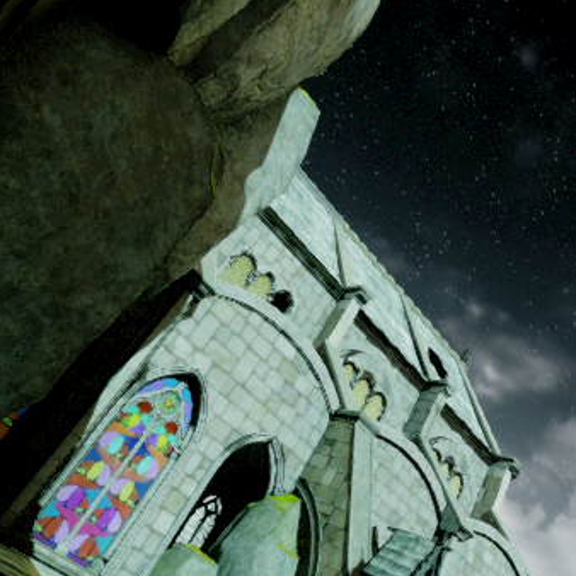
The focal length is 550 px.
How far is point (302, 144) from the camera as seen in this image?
35.7 ft

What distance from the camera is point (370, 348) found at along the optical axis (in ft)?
69.8

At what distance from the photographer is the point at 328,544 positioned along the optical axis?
40.6 feet

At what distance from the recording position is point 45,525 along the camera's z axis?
24824 mm

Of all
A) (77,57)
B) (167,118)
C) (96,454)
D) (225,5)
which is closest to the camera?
(77,57)

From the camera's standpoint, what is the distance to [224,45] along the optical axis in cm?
730

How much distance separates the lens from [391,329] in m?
23.4

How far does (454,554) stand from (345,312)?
29.3 feet

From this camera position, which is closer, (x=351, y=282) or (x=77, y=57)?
(x=77, y=57)

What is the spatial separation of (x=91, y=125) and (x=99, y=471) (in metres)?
39.8

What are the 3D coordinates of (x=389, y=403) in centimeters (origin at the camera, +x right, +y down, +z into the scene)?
(415, 460, 2161)

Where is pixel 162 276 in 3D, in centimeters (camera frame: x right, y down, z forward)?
(-194, -18, 881)

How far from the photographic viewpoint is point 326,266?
20683 mm

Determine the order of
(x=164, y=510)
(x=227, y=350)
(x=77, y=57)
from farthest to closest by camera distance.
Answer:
1. (x=227, y=350)
2. (x=164, y=510)
3. (x=77, y=57)

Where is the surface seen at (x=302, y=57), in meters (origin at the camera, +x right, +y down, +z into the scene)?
(0.29, -3.92, 9.23)

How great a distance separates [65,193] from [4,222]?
1.90ft

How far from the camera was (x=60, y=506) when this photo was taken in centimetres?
2629

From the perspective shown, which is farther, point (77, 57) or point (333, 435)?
point (333, 435)

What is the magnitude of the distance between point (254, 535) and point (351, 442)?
328 centimetres

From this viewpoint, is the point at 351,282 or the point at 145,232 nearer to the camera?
the point at 145,232

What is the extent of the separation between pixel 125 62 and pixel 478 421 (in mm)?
25990

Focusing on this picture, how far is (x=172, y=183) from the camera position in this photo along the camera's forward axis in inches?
251

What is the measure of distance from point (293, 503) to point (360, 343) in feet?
27.1
